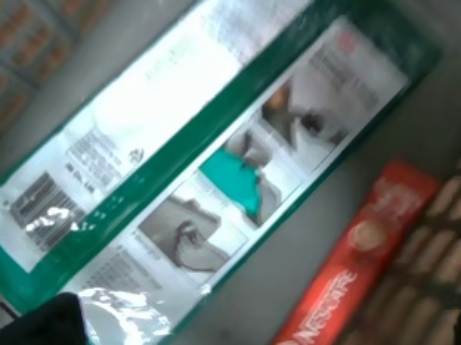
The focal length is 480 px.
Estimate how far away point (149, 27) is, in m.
0.291
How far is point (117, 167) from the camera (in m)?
0.277
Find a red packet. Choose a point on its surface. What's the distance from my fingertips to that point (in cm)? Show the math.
Where the fingertips would meet: pixel (261, 320), depth ≈ 9.5 cm
Red packet: pixel (405, 187), depth ≈ 28.9 cm
Ahead = object depth − fingertip depth = 28.9 − 9.5 = 19.4 cm
Right of the fingertips ≈ 8.5 cm
Down from the fingertips ≈ -1.1 cm
Total distance = √(ahead² + right² + down²) = √(19.4² + 8.5² + (-1.1)²) = 21.2 cm
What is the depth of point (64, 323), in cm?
9.0
